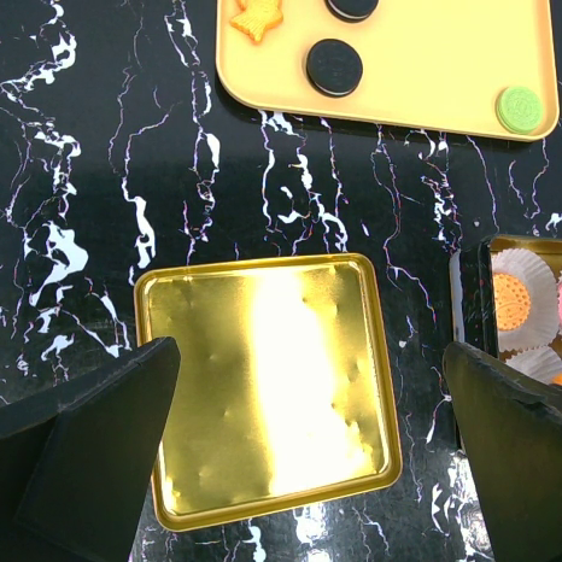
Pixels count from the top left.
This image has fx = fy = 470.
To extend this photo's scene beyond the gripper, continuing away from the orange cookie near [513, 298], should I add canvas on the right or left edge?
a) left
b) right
a
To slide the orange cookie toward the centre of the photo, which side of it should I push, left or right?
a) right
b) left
a
